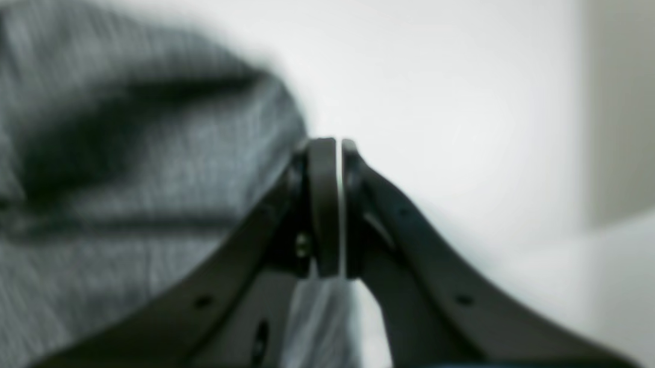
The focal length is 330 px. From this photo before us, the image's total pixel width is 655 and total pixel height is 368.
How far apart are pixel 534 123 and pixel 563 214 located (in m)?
0.043

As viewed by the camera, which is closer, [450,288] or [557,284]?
[450,288]

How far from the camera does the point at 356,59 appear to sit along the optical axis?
0.162 metres

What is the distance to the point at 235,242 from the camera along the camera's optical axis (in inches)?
2.97

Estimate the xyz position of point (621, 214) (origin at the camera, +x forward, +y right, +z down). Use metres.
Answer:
(0.136, 0.126, 0.013)

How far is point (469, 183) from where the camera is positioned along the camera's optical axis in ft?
0.472

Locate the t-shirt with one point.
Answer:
[100, 169]

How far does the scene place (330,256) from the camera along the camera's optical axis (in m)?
0.102

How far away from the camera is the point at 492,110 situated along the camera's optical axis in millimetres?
151

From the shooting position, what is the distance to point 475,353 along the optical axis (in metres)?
0.047

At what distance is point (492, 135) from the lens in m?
0.148

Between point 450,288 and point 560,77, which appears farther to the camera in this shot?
point 560,77

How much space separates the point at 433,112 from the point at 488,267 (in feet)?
0.240

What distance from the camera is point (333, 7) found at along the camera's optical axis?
0.170 meters

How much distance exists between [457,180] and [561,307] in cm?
6.6

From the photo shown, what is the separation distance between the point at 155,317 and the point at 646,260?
17.9cm

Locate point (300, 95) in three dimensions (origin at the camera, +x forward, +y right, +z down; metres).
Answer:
(0.160, -0.013, -0.043)
